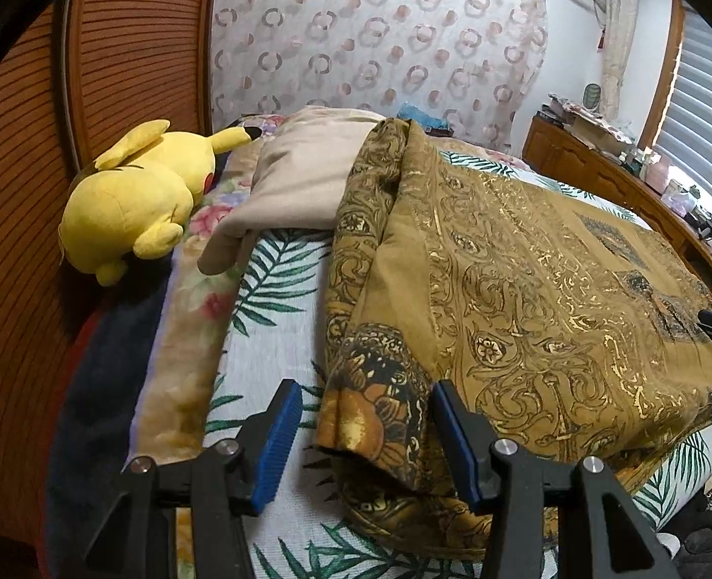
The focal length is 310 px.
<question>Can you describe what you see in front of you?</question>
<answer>A large brown-gold cloth with ornate patterns is spread over a bed, with a beige piece of fabric and a yellow plush toy to its left. Behind the bed is a patterned curtain, and on the right a wooden cabinet with assorted items on top stands near a window with blinds. Two black gripper fingers with blue pads reach in from the bottom.</answer>
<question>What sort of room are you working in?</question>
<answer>A bedroom</answer>
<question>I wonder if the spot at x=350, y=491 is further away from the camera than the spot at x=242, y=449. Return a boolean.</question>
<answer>true</answer>
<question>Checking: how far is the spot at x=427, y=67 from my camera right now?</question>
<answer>That's 62.4 in.</answer>
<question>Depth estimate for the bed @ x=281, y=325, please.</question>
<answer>I'd say 5.7 in.</answer>
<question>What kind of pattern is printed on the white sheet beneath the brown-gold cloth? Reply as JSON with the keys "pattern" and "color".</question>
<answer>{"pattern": "leaves", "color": "green"}</answer>
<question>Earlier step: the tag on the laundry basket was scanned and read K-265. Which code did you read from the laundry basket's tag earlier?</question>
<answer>K-265</answer>
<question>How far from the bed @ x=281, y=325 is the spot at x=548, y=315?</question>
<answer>Best guess: 6.0 in.</answer>
